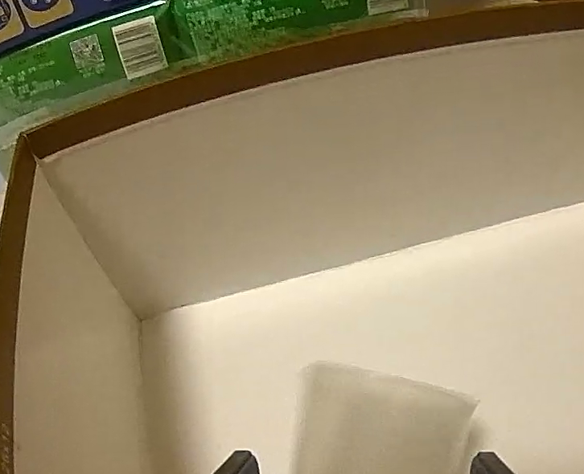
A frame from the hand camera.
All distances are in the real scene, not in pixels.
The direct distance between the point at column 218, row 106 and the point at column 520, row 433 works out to 0.166 m.
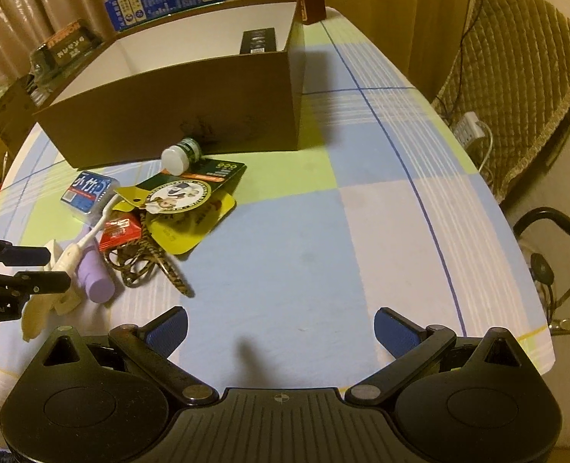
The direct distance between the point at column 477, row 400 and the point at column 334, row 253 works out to 0.184 m.
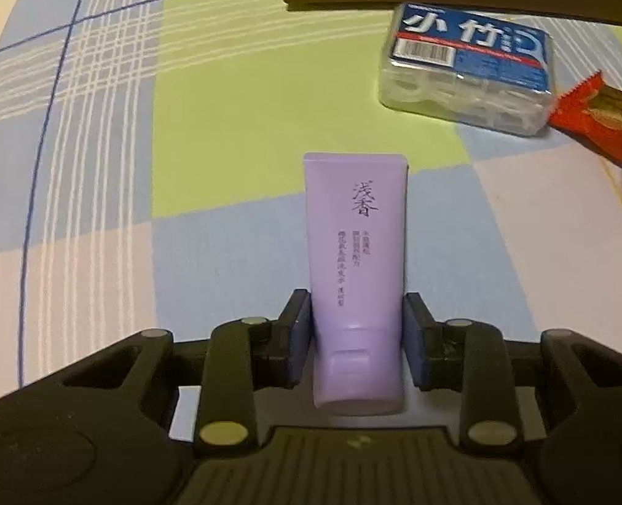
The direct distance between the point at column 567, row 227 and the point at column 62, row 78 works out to 0.302 m.
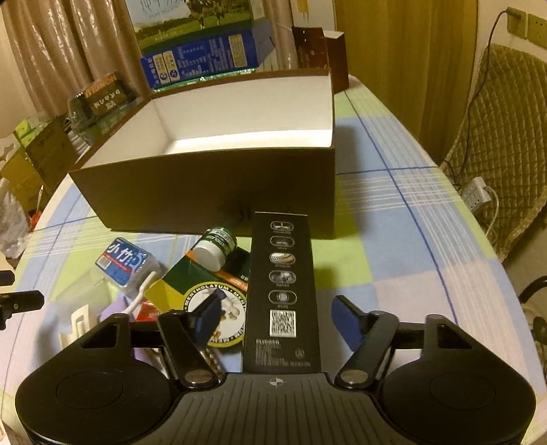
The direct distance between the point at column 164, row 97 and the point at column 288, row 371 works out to 0.494 m.
